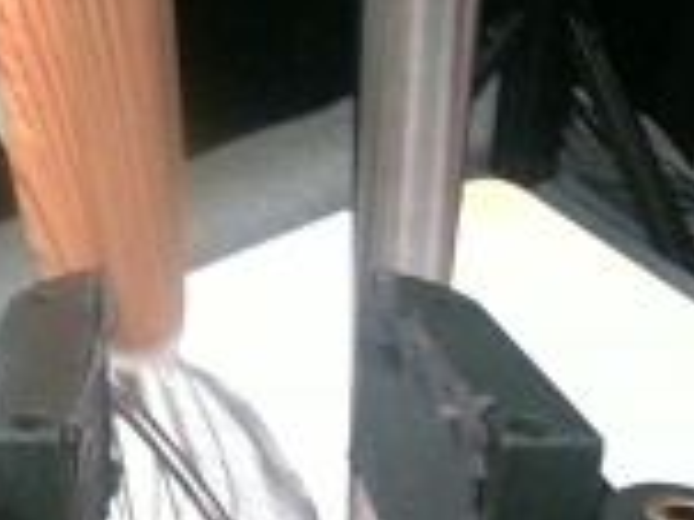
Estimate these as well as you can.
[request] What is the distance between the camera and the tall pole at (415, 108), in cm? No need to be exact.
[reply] 15 centimetres
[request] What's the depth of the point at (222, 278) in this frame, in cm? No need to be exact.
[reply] 56 centimetres
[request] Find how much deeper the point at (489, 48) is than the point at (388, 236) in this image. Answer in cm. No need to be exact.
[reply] 139 centimetres
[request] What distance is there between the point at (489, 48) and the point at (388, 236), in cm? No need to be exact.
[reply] 144 centimetres
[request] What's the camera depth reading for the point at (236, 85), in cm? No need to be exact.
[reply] 157 centimetres
